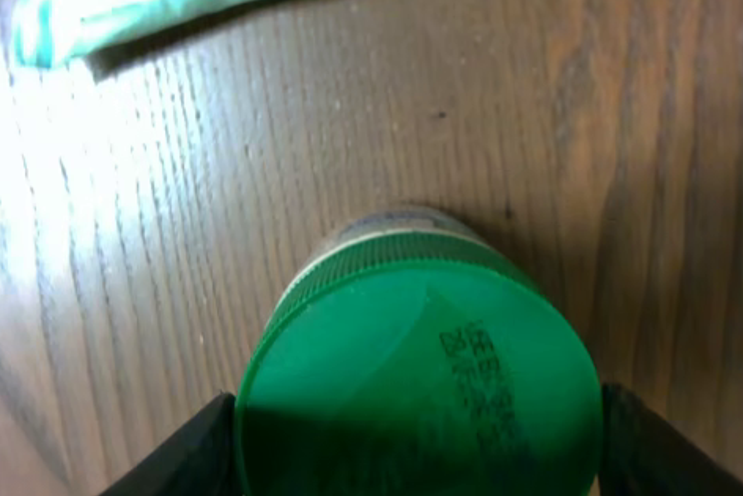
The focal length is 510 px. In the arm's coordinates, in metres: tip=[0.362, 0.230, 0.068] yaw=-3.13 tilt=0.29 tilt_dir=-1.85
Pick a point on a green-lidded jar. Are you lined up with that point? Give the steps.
Green-lidded jar: at (419, 408)
Spot straight below the gripper: (408, 435)
Offset right in the image ≈ 0.001 m
Offset up in the image ≈ 0.011 m
Image right, in the arm's axes = (cos(yaw), sin(yaw)) = (cos(-3.13), sin(-3.13)) = (-1.000, -0.012)
Image up, in the arm's axes = (-sin(yaw), cos(yaw)) = (0.012, -1.000)
Move = offset right × image right + offset up × image up = 0.001 × (-1.000, -0.012) + 0.011 × (0.012, -1.000) = (-0.001, -0.011) m
Target = tip + move = (0.362, 0.230) + (-0.001, -0.011) = (0.361, 0.219) m
Length of the move = √((-0.001)² + (-0.011)²) = 0.011 m
Lined up (within 0.02 m)? 0.011 < 0.02, so yes
